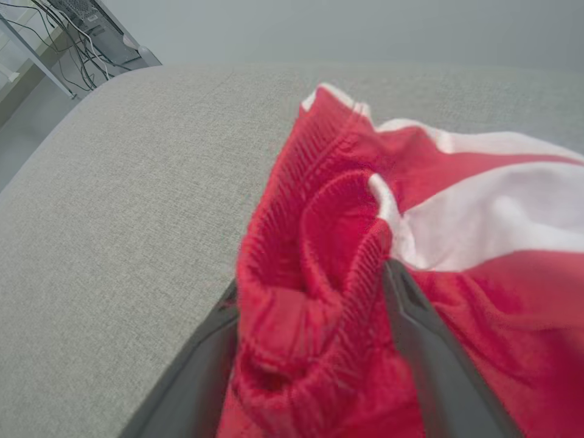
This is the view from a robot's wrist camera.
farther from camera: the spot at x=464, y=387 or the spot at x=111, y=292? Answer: The spot at x=111, y=292 is further.
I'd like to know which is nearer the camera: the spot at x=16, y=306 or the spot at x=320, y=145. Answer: The spot at x=320, y=145, by the look of it.
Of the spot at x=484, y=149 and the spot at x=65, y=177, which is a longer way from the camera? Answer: The spot at x=65, y=177, I'd say.
